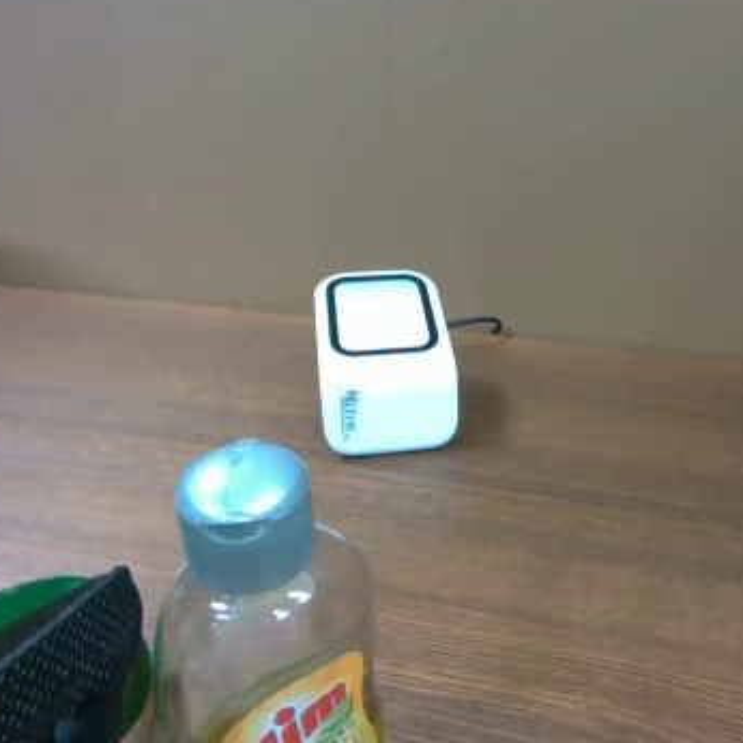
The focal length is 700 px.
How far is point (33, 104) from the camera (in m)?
0.659
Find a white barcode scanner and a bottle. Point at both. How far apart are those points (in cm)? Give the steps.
White barcode scanner: at (385, 355), depth ≈ 46.4 cm
Bottle: at (265, 617), depth ≈ 16.8 cm
Offset across the image ≈ 6.4 cm
Depth offset = 46.4 - 16.8 = 29.6 cm
Total distance = sqrt(offset across the image^2 + depth offset^2) = sqrt(6.4^2 + 29.6^2) = 30.3 cm
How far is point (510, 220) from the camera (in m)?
0.614
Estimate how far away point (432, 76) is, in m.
0.575
